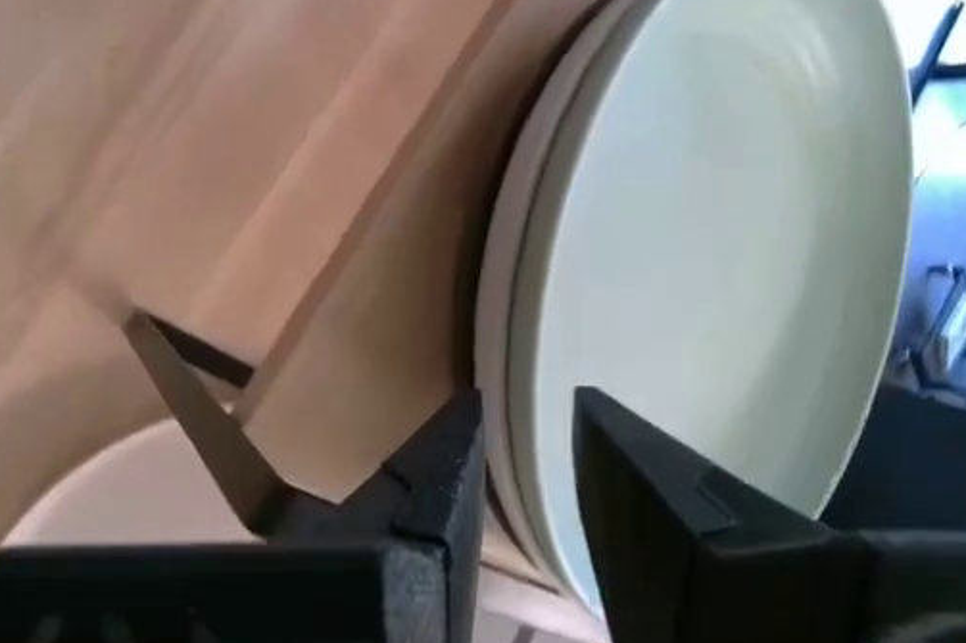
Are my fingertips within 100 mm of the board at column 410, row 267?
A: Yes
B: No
A
